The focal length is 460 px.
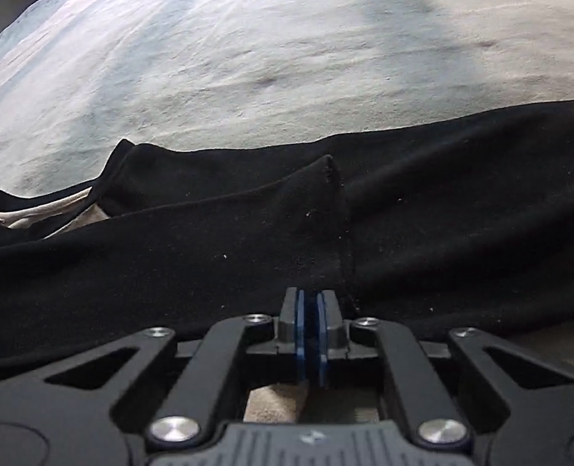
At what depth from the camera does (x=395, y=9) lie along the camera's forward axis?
37.9 cm

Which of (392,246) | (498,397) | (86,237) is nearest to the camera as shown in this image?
(498,397)

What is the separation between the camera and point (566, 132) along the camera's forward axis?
200 millimetres

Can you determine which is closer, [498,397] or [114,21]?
[498,397]

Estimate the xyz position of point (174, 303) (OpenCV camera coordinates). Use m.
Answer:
(-0.047, 0.030, 0.187)

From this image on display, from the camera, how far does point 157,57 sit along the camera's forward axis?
48.4 centimetres

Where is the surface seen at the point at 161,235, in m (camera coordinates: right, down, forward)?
(-0.067, 0.002, 0.238)

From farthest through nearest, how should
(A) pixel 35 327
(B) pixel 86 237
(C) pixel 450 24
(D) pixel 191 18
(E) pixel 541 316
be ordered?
(D) pixel 191 18 > (C) pixel 450 24 > (B) pixel 86 237 > (A) pixel 35 327 > (E) pixel 541 316

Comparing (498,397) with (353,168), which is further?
(353,168)

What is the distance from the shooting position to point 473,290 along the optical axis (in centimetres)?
16.9

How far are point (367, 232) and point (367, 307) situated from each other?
0.047 metres

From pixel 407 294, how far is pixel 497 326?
38mm

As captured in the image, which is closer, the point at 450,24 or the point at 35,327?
the point at 35,327

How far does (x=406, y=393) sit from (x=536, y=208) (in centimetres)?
14.4

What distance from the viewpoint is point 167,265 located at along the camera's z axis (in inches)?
8.78

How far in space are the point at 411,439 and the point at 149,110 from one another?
0.385 m

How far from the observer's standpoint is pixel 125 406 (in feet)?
0.225

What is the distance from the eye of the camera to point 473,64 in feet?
0.912

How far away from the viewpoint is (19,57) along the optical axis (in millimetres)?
861

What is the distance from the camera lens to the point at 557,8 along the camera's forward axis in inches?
11.58

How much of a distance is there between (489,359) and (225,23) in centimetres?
50.9

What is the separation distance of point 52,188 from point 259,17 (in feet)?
0.965

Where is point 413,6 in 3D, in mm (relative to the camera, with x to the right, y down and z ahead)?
(116, -208, 372)
